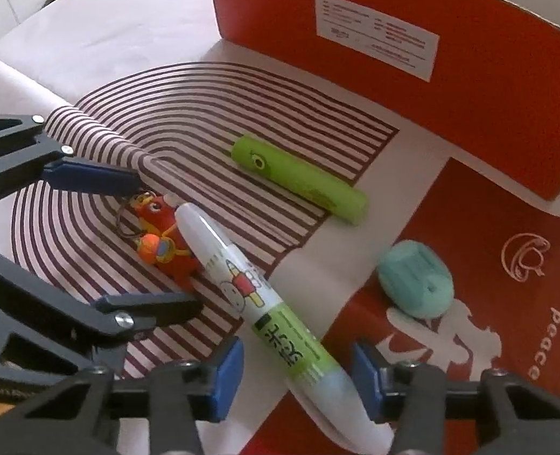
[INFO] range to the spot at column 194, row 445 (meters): 0.059
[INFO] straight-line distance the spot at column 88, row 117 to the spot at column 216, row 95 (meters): 0.099
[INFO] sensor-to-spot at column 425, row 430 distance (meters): 0.063
